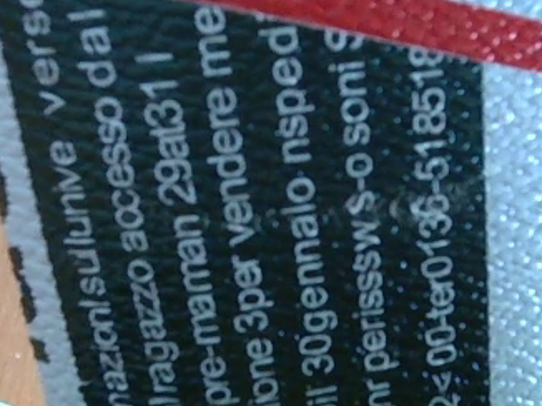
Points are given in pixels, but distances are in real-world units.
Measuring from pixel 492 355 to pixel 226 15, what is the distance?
1.48 inches

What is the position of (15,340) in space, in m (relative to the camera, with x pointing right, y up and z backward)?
(-0.137, -0.074, -0.366)

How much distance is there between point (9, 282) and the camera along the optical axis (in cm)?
38.2

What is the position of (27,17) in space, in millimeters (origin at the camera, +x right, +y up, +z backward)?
(-17, 13, -48)

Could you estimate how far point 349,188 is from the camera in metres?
0.05

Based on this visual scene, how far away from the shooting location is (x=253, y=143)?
0.171ft

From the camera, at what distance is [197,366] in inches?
2.29

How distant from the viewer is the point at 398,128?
0.05 metres

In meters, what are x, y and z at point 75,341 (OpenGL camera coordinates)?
(-0.016, -0.012, -0.057)

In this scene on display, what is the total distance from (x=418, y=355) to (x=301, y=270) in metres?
0.01

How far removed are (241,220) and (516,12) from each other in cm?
2.8

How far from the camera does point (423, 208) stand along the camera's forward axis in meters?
0.05

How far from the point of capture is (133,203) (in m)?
0.05

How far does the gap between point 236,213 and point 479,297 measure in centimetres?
2.3

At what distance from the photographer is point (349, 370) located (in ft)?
0.19

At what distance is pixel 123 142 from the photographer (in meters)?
0.05

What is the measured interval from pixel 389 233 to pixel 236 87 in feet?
0.06
